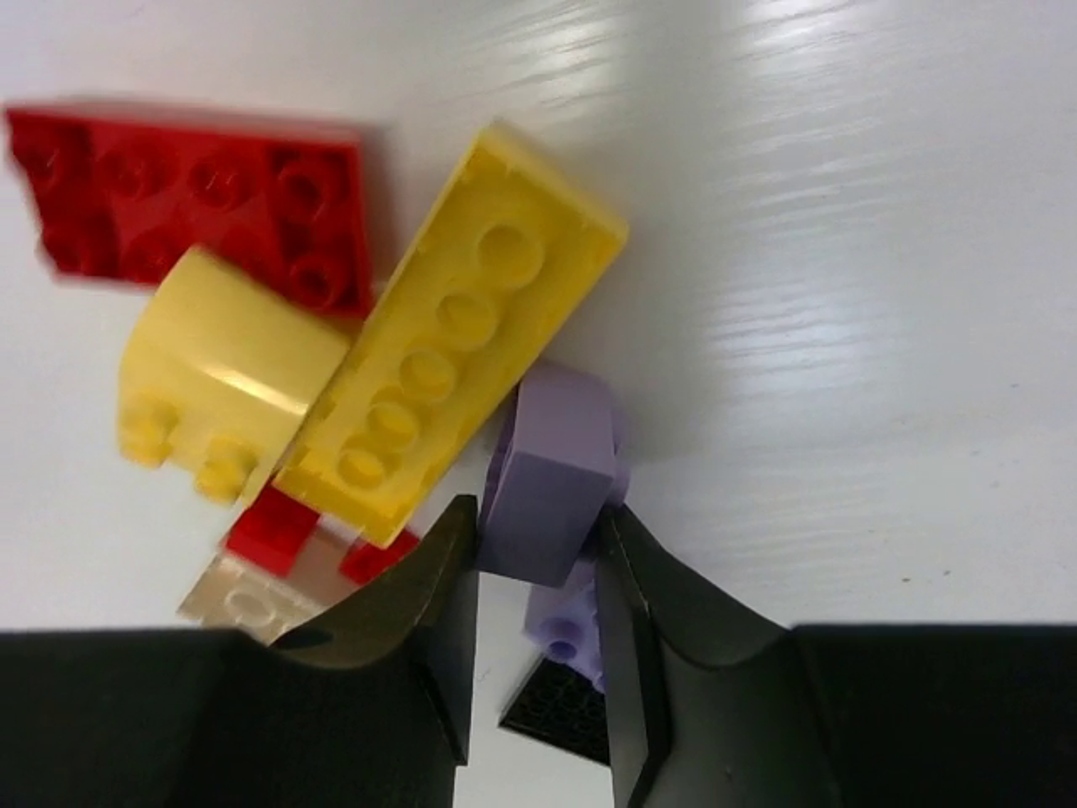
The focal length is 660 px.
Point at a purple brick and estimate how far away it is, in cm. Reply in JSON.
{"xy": [551, 478], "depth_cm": 11.7}
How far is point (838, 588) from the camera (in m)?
0.17
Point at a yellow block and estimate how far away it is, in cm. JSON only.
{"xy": [514, 244], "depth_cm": 12.0}
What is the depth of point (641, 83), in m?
0.11
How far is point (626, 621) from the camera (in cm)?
8.5
